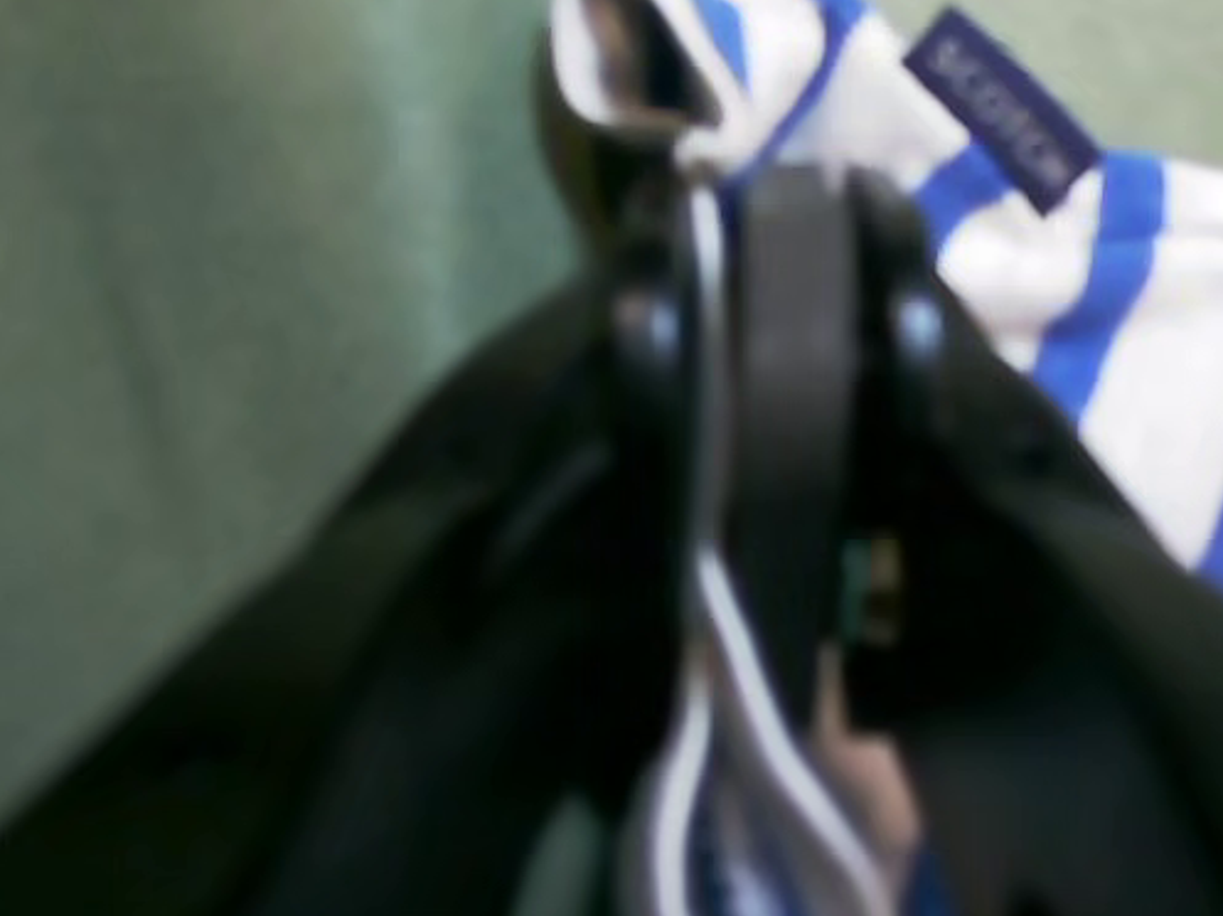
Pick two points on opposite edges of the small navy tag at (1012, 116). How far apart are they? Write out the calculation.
True size ≈ 2.0 cm
Edges: (928, 25), (1073, 183)
Apparent size = √((1073 - 928)² + (183 - 25)²) = 214 px
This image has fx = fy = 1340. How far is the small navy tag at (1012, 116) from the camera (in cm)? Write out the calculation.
Distance from the camera = focal length × true size / apparent size = 1340 × 2.0 / 214 = 12.5 cm
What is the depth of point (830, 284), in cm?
10.1
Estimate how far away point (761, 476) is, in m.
0.098
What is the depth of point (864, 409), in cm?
10.0
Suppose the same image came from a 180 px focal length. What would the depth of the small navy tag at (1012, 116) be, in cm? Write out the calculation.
Distance from the camera = focal length × true size / apparent size = 180 × 2.0 / 214 = 1.7 cm
